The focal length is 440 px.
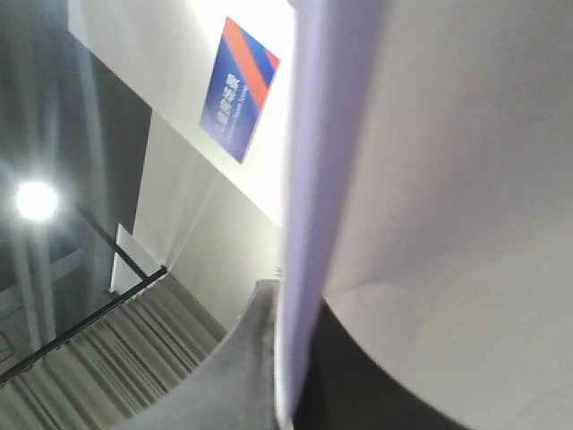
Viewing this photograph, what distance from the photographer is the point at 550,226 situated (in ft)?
0.810

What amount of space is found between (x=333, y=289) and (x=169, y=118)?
2.007 metres

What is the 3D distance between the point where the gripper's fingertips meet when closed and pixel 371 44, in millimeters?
147

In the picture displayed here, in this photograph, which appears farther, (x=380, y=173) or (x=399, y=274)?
(x=399, y=274)

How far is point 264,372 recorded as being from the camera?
0.243 ft

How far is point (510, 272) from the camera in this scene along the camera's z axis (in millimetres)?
279

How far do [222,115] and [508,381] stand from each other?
177.8 centimetres

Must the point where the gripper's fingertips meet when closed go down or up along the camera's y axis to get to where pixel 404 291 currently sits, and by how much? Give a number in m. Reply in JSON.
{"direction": "down", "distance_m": 0.033}

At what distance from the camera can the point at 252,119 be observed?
185.8 cm

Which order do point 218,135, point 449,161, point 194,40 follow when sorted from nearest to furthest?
point 449,161
point 194,40
point 218,135

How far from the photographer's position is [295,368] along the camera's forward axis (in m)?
0.106

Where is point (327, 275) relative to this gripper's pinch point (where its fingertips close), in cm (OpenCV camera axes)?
(3.0, 2.4, 19.9)

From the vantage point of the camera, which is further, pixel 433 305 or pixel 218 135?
pixel 218 135

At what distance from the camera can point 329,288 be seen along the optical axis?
0.315 metres

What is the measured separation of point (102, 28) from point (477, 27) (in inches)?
93.35

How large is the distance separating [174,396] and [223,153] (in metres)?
2.059

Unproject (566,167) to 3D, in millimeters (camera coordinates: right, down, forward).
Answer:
(143, -17, 226)

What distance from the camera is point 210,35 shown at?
1.792m

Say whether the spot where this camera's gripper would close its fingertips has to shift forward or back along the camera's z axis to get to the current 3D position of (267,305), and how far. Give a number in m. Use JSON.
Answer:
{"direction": "back", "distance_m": 0.021}

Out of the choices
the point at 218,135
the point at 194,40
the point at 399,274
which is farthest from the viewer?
the point at 218,135

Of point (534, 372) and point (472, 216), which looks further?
point (534, 372)

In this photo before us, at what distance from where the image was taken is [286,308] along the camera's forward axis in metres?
0.116

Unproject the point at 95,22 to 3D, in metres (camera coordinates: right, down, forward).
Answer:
(-0.954, -0.895, 2.243)

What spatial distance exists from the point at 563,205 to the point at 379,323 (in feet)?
0.484

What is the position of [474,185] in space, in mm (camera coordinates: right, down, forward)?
(109, -8, 256)

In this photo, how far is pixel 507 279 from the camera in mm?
283

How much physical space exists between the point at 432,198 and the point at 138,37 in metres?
2.118
